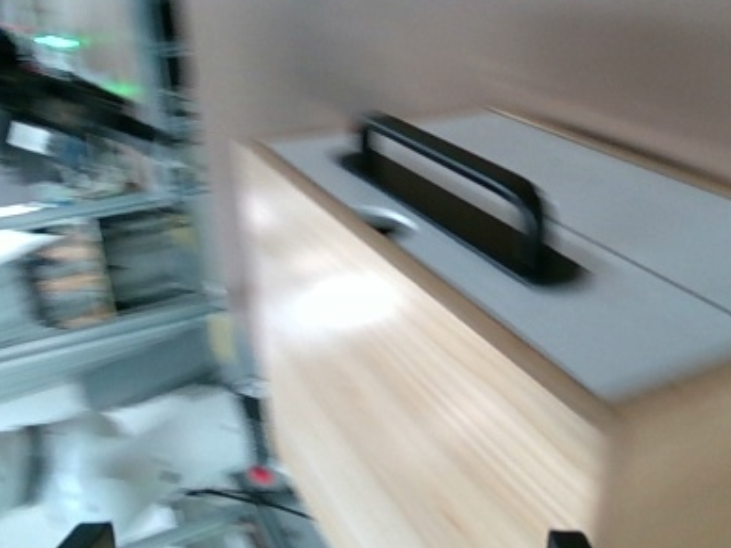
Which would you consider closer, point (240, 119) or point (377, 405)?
point (377, 405)

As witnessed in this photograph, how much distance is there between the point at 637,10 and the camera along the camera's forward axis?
0.420 m

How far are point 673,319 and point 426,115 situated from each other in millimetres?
448

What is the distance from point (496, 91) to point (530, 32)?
62mm

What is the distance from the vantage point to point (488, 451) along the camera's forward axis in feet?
0.881

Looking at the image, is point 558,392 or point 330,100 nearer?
point 558,392

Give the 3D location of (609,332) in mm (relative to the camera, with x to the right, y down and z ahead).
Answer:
(85, 20, 252)

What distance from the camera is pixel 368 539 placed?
0.437m

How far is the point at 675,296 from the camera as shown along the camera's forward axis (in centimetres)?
27.2

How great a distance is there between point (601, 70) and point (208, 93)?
3.522 feet

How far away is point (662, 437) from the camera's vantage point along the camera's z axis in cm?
21.9

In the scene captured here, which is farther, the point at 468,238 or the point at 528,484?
the point at 468,238

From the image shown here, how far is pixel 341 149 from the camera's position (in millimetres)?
457

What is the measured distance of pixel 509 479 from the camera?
0.855 feet

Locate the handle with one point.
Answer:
(456, 191)

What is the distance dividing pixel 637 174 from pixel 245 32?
32.62 inches

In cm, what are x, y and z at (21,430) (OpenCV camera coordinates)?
(-51.6, 23.5, 110.3)

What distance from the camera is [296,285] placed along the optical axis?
441mm
